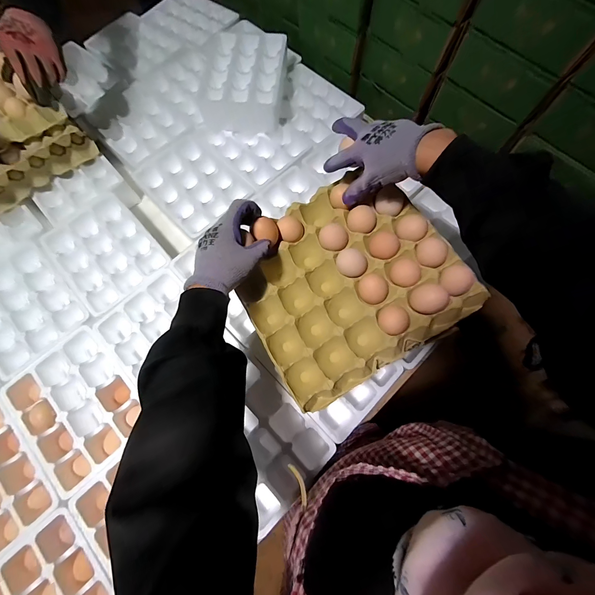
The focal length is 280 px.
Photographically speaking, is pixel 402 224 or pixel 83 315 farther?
pixel 83 315

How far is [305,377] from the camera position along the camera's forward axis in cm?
40.2

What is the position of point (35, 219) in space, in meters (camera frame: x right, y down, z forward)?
(-0.615, -0.183, 0.649)

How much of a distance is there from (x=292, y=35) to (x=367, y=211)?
0.780 metres

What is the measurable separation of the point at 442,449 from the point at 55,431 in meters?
0.637

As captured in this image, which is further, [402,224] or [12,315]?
[12,315]

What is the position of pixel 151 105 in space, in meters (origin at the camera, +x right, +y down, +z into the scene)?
(-0.397, -0.523, 0.751)

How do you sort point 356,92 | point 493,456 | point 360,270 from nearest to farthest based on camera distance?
point 493,456, point 360,270, point 356,92

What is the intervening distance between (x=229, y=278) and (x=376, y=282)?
0.196 metres

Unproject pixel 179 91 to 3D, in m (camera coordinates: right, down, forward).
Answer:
(-0.324, -0.568, 0.761)

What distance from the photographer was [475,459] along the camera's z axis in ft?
0.755

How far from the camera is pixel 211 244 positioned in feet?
1.095

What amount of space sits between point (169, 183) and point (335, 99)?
512 mm

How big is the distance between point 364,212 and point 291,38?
78.5 cm

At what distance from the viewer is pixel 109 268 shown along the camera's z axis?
64.0cm

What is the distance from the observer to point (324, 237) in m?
0.412

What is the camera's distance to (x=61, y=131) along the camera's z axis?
60.3 centimetres

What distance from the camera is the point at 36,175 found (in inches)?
24.98

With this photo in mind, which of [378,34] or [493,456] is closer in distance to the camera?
[493,456]

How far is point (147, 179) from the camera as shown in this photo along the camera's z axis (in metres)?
0.666

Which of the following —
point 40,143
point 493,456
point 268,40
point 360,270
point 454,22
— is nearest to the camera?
point 493,456

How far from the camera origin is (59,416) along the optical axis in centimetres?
49.7

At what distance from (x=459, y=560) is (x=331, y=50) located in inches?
39.86
